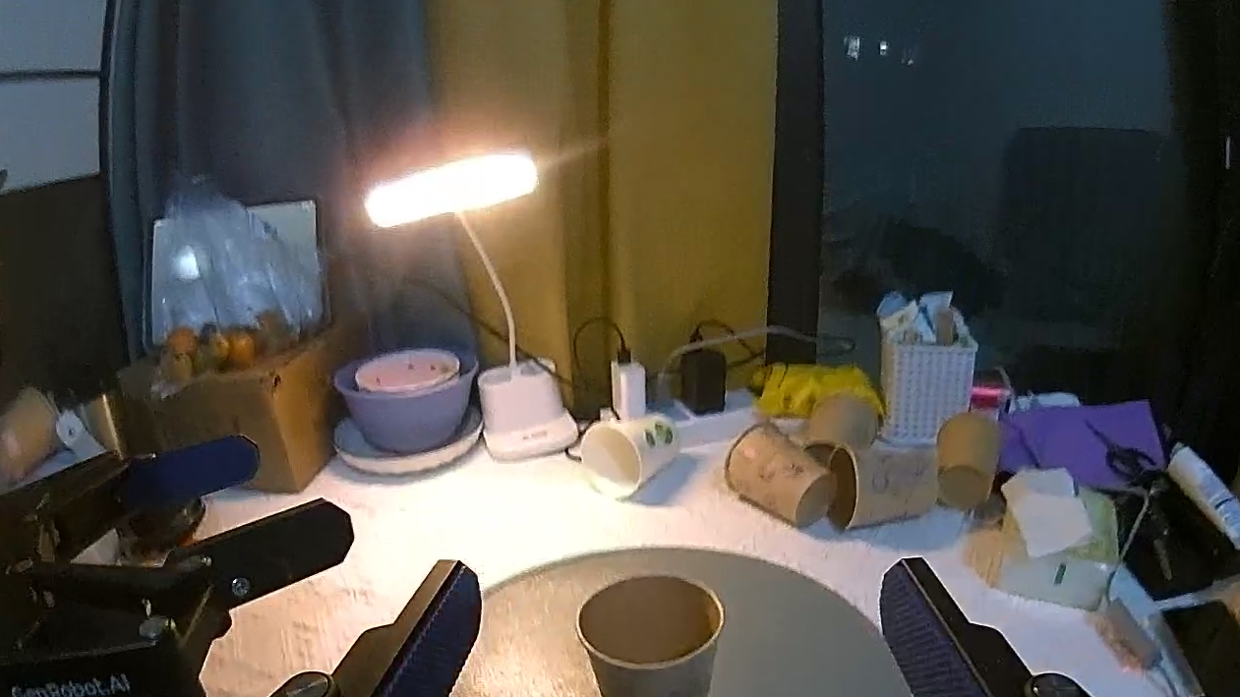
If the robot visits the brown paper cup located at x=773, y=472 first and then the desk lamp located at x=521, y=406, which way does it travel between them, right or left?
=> Left.
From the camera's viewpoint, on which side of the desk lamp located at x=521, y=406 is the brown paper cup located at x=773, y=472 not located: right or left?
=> Left.
